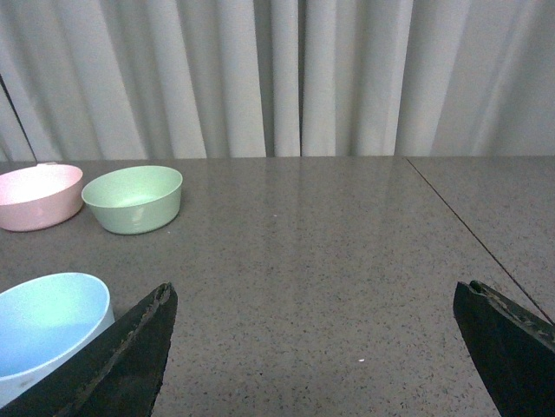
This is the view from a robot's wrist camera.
the green bowl at pixel (x=113, y=200) L/R of the fingertips: left
side offset from the jaws to the pink bowl at pixel (x=39, y=206): left 28.6 cm
remaining gripper advance to the green bowl at pixel (x=113, y=200): 32.6 cm
the pink bowl at pixel (x=39, y=206) depth along approach from fingertips: 27.1 cm
